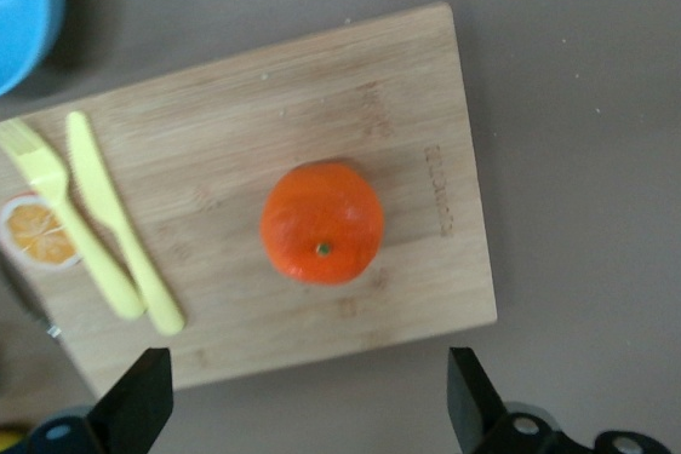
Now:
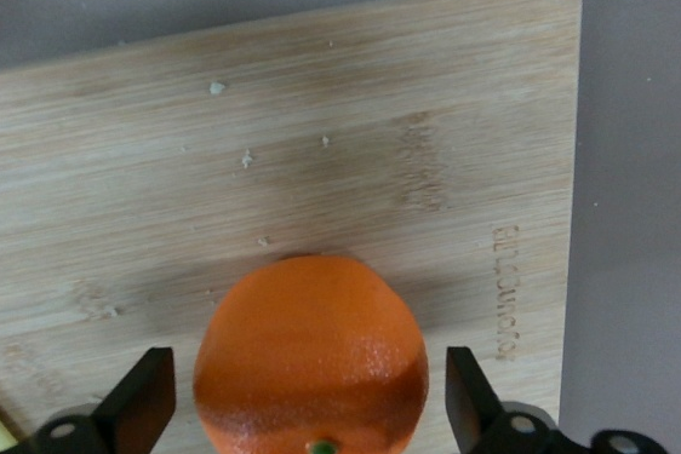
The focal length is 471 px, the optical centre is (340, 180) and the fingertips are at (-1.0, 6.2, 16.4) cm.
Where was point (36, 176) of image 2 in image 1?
[177, 128]
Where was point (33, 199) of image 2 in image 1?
[175, 141]
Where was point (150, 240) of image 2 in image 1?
[234, 161]
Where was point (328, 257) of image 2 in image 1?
[329, 165]
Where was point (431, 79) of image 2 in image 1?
[375, 64]
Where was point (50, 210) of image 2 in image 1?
[183, 146]
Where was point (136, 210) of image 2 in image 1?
[226, 144]
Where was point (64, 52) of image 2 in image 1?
[190, 64]
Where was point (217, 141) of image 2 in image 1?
[266, 104]
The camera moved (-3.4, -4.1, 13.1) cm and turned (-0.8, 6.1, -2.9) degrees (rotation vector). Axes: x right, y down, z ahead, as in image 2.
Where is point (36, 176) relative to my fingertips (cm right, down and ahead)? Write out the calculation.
Match in image 1: (177, 128)
Lens distortion: small
Corrected for the turn = (177, 128) rotated by (0.8, -6.1, 2.9) degrees = (121, 109)
Shift in x = 121 - 36 = 85 px
Pixels from centre = 121 - 340 = -219 px
Depth = (focal length * move right - pixels from centre * move ahead) / shift = (471 * (-3.4) - (-219) * 13.1) / 85 = (-1601.4 - (-2868.9)) / 85 = 1267.5 / 85 = 14.9 cm
Right of the camera = (x - centre x) * depth / focal length = (36 - 340) * 14.9 / 471 = -9.6 cm
Down from the camera = (y - centre y) * depth / focal length = (176 - 180) * 14.9 / 471 = -0.1 cm
Offset = (right, down, depth) - fingertips = (-9.6, -0.1, 14.9) - (-1.0, 6.2, 16.4) = (-8.6, -6.3, -1.5) cm
Is that point where the fingertips would close? no
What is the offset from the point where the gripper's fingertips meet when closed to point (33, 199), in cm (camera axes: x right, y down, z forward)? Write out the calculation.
Match in image 1: (175, 141)
Lens distortion: small
Corrected for the turn = (175, 141) rotated by (0.8, -6.1, 2.9) degrees = (119, 122)
Shift in x = 119 - 33 = 86 px
Pixels from centre = 119 - 340 = -221 px
Depth = (focal length * move right - pixels from centre * move ahead) / shift = (471 * (-3.4) - (-221) * 13.1) / 86 = (-1601.4 - (-2895.1)) / 86 = 1293.7 / 86 = 15.0 cm
Right of the camera ≈ -9.9 cm
Down from the camera ≈ 0.6 cm
Offset = (right, down, depth) - fingertips = (-9.9, 0.6, 15.0) - (-1.0, 6.2, 16.4) = (-8.9, -5.6, -1.4) cm
Is that point where the fingertips would close? no
